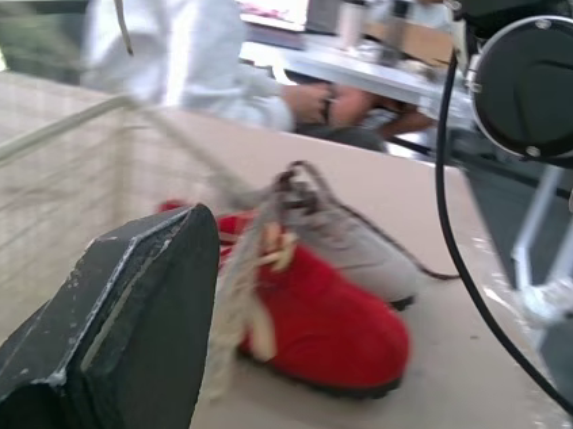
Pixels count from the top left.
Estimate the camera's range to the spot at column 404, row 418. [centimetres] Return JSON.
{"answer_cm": 29.2}
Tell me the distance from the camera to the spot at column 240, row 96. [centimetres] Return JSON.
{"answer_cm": 106.1}
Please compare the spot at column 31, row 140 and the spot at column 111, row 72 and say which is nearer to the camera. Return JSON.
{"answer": "spot at column 31, row 140"}
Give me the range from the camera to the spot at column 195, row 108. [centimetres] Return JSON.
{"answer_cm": 101.8}
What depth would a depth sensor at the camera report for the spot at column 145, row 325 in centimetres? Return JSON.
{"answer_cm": 6.8}
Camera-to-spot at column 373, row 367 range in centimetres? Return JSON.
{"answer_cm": 29.4}
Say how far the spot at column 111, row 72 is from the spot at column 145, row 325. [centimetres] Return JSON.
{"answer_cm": 105.4}
